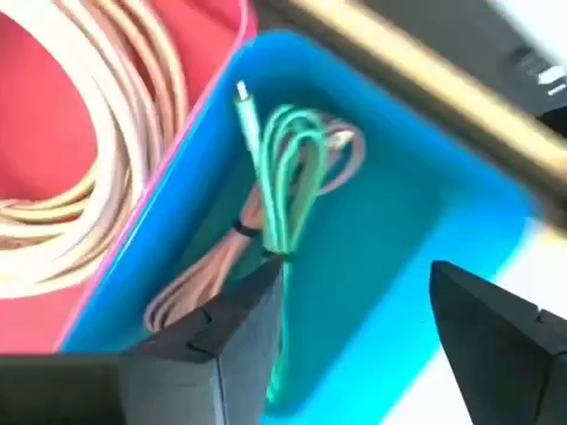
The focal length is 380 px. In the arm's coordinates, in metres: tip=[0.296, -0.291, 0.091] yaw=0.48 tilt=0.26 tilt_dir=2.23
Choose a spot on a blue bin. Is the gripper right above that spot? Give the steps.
Blue bin: at (429, 207)
Where the gripper would land: (353, 226)
Gap right in the picture ≈ 0.040 m
Gap up in the picture ≈ 0.012 m
Picture right, in the arm's axes = (cos(yaw), sin(yaw)) = (cos(0.48), sin(0.48)) = (0.887, 0.462)
Picture up, in the arm's axes = (-sin(yaw), cos(yaw)) = (-0.462, 0.887)
Move = gap right * picture right + gap up * picture up = 0.040 * (0.887, 0.462) + 0.012 * (-0.462, 0.887) = (0.030, 0.029) m
Target = tip + move = (0.296, -0.291) + (0.030, 0.029) = (0.326, -0.262) m
Length of the move = sqrt(0.030^2 + 0.029^2) = 0.042 m
Lined up (within 0.02 m)? 0.042 >= 0.02, so no
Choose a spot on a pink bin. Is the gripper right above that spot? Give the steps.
Pink bin: at (17, 116)
Where the gripper would land: (353, 226)
Gap right in the picture ≈ -0.184 m
Gap up in the picture ≈ 0.060 m
Picture right, in the arm's axes = (cos(yaw), sin(yaw)) = (cos(0.48), sin(0.48)) = (0.887, 0.462)
Picture up, in the arm's axes = (-sin(yaw), cos(yaw)) = (-0.462, 0.887)
Move = gap right * picture right + gap up * picture up = -0.184 * (0.887, 0.462) + 0.060 * (-0.462, 0.887) = (-0.191, -0.032) m
Target = tip + move = (0.296, -0.291) + (-0.191, -0.032) = (0.105, -0.323) m
Length of the move = sqrt((-0.191)^2 + (-0.032)^2) = 0.194 m
Lined up (within 0.02 m)? 0.194 >= 0.02, so no
